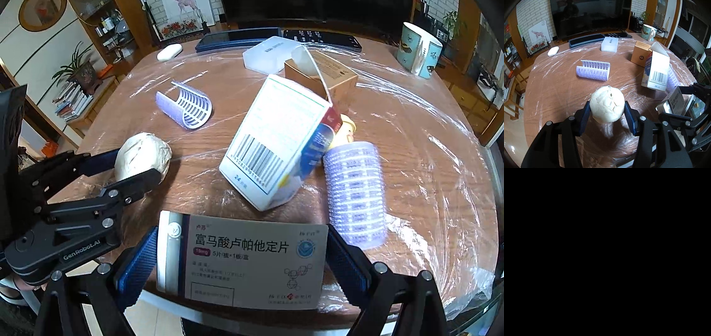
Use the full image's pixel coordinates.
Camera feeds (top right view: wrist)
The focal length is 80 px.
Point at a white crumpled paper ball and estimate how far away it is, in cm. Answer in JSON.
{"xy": [607, 104], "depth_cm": 10.1}
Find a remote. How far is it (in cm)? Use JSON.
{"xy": [618, 35], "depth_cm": 33.8}
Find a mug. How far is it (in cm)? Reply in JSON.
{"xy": [648, 32], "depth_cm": 31.4}
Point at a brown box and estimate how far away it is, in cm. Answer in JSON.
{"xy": [641, 55], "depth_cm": 19.4}
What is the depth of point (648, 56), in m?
0.155
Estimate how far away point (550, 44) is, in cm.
100.8
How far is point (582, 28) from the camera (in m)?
0.924
